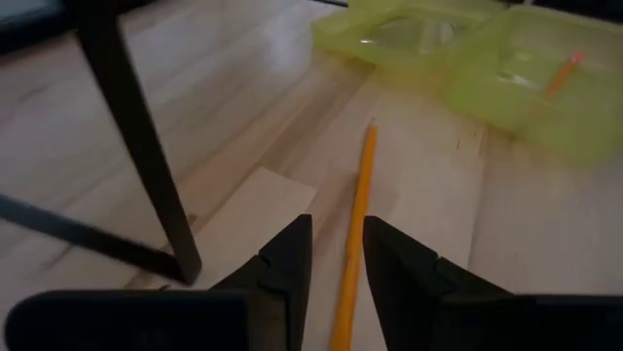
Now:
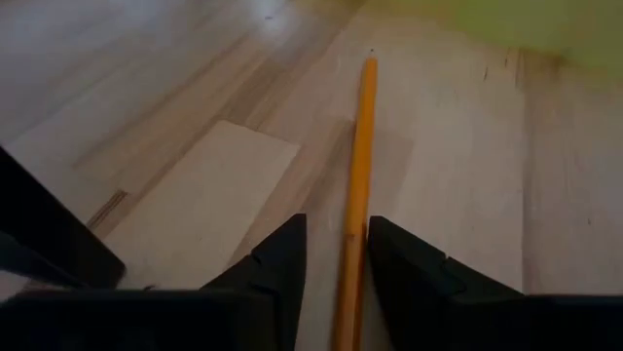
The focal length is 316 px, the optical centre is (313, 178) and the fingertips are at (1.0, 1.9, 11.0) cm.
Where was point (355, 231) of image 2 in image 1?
[353, 253]
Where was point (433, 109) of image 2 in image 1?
[416, 169]
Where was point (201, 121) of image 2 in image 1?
[247, 166]
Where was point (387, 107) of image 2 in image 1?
[382, 165]
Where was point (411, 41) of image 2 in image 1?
[405, 112]
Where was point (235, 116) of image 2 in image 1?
[270, 164]
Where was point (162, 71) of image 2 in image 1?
[217, 124]
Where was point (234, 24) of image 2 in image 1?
[269, 88]
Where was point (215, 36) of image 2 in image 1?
[255, 98]
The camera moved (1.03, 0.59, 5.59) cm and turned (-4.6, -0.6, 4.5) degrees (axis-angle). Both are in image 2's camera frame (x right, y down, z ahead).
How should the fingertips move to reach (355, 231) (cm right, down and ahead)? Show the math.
In image 1: (353, 253)
Lens distortion: small
With the camera's turn undone = (353, 253) rotated by (4.6, 0.6, -4.5) degrees = (360, 223)
Parallax in y = 223 - 231 = -8 px, too small to triangulate
Estimated depth: about 11.1 cm
Right of the camera = (x - centre x) * depth / focal length = (355 - 313) * 11.1 / 316 = 1.5 cm
Down from the camera = (y - centre y) * depth / focal length = (231 - 178) * 11.1 / 316 = 1.9 cm
Offset = (right, down, depth) - fingertips = (1.5, 1.9, 11.1) - (1.0, 1.9, 11.0) = (0.5, 0.0, 0.1) cm
Between the fingers? yes
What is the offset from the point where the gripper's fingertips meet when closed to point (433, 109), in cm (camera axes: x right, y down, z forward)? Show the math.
In image 1: (416, 169)
Lens distortion: small
With the camera's turn undone = (416, 169) rotated by (4.6, 0.6, -4.5) degrees = (418, 135)
Parallax in y = 135 - 109 = 26 px
Pixels from centre = 135 - 178 = -43 px
Depth = (focal length * move down - pixels from centre * move ahead) / parallax = (316 * 0.59 - (-43) * 5.59) / 26 = (186.44 - (-240.37)) / 26 = 426.81 / 26 = 16.4 cm
Right of the camera = (x - centre x) * depth / focal length = (433 - 313) * 16.4 / 316 = 6.2 cm
Down from the camera = (y - centre y) * depth / focal length = (109 - 178) * 16.4 / 316 = -3.6 cm
Offset = (right, down, depth) - fingertips = (6.2, -3.6, 16.4) - (1.0, 1.9, 11.0) = (5.2, -5.5, 5.4) cm
Between the fingers? no
